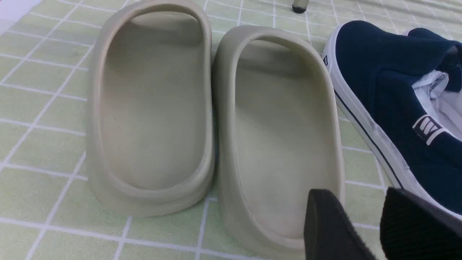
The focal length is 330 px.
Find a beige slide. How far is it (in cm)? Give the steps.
Position in the image: (279, 152)
Edge pixels: (218, 146), (339, 137)
Size in pixels = √((339 - 218)² + (146 - 137)²) = 121 px
True size ≈ 9.1 cm
Distance = focal length · true size / size in pixels = 330 · 9.1 / 121 = 24.8 cm
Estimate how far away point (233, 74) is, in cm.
24.7
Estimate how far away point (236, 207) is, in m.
0.206
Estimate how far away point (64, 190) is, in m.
0.221
